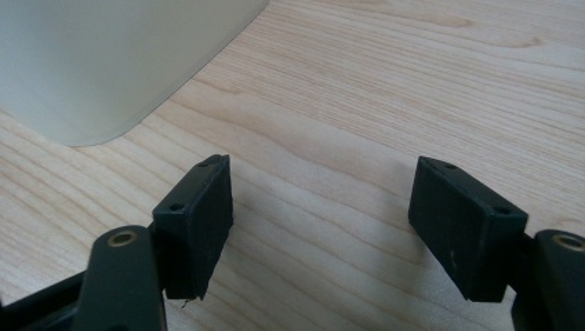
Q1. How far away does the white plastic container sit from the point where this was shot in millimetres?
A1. Looks like 96 millimeters.

